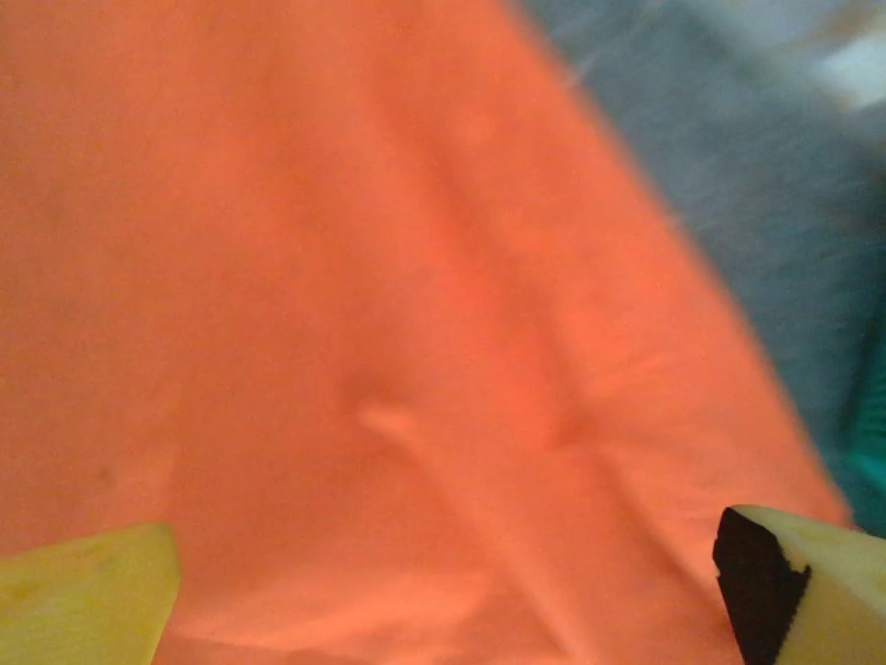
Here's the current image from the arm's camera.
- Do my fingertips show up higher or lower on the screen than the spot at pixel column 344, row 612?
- Higher
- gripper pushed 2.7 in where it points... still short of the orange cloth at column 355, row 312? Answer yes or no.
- Yes
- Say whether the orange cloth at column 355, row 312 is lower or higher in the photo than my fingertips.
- Higher
